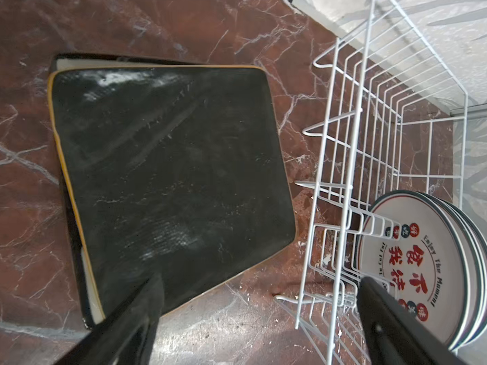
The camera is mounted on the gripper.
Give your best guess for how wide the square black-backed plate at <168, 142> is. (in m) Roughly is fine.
Around 0.20m, I'd say.
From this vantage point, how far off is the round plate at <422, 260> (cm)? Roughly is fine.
Close to 30cm.
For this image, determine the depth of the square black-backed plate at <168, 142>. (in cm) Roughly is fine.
Approximately 21cm.
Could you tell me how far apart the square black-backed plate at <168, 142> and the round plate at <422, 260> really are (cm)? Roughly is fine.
About 34cm, straight-line.
